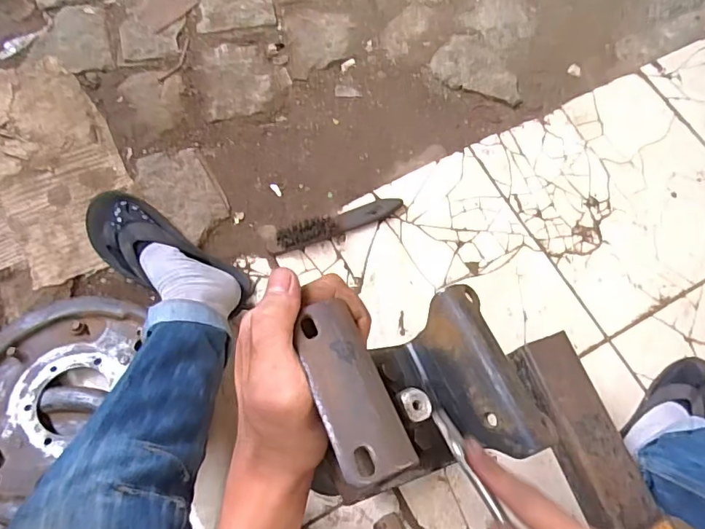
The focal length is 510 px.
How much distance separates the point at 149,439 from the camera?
46.8cm

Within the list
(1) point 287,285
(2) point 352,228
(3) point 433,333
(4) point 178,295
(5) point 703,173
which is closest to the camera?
(1) point 287,285

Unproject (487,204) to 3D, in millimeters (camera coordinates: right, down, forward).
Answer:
(234, -104, 881)

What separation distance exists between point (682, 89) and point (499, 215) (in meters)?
0.48

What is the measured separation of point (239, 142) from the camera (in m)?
0.89

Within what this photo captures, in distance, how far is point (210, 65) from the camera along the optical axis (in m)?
0.93

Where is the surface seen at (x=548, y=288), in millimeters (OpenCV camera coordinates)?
(320, 40, 831)

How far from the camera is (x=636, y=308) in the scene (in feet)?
2.71

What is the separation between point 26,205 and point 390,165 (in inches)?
23.27

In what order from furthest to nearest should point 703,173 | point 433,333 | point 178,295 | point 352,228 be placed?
1. point 703,173
2. point 352,228
3. point 178,295
4. point 433,333

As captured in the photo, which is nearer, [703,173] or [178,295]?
[178,295]

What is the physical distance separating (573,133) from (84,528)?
934mm

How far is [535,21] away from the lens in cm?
100.9

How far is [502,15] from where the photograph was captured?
3.290 feet

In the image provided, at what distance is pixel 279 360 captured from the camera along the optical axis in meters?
0.22

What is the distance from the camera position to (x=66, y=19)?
91.7cm

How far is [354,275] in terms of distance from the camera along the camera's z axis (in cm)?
82.0

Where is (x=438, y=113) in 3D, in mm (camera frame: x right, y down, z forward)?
(157, -277, 930)

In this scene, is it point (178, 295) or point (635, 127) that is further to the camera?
point (635, 127)

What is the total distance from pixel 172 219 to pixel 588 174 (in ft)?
2.36

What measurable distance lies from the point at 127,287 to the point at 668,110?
1.02 m

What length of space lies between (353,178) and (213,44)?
0.37 meters

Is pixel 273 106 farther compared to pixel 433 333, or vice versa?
pixel 273 106
